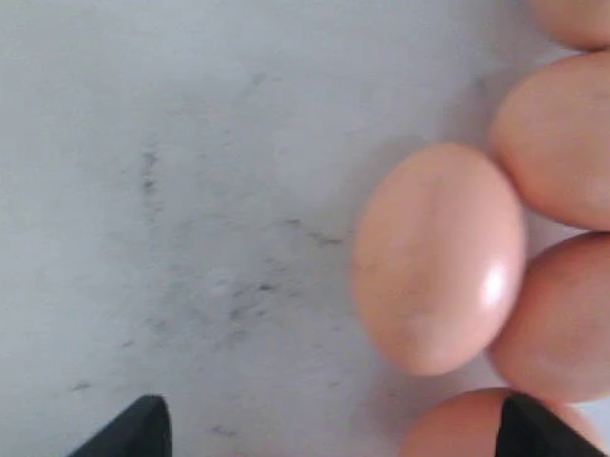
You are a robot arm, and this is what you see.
Can the hand, opened 20 millimetres, get around one of the brown eggs? (yes/no)

No.

Need depth of the brown eggs from the camera. I need it in millimeters. Roughly is fine. Use a full sentence.

Along the camera's viewing axis, the brown eggs are 135 millimetres out.

